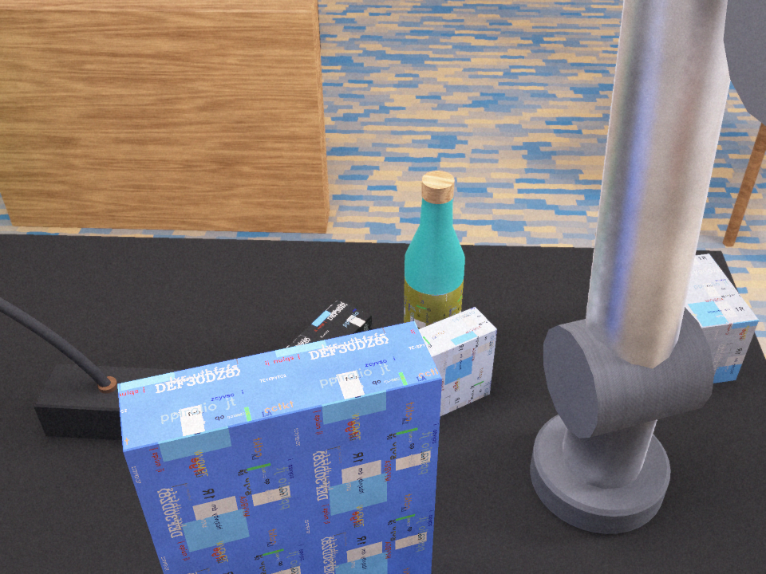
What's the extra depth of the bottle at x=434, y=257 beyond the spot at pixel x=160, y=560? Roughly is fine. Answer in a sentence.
I'd say 28 centimeters.
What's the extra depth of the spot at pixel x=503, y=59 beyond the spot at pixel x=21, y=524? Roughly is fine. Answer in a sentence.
I'd say 214 centimeters.
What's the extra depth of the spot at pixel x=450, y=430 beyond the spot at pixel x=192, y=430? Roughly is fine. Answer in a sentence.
I'd say 38 centimeters.
